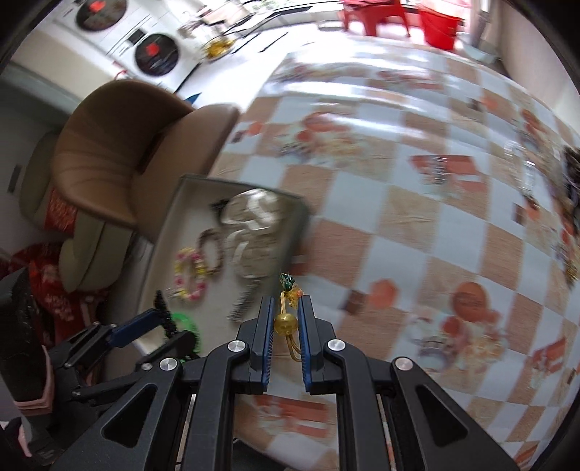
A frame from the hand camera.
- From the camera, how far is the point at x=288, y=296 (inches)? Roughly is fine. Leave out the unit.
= 5
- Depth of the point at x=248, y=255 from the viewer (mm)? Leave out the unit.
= 251
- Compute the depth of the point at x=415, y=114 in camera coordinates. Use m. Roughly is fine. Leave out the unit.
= 0.23
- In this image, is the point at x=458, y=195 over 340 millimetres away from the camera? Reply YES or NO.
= NO
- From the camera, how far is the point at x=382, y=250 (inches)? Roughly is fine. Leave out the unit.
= 9
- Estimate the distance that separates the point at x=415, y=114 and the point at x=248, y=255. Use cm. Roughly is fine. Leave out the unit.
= 30
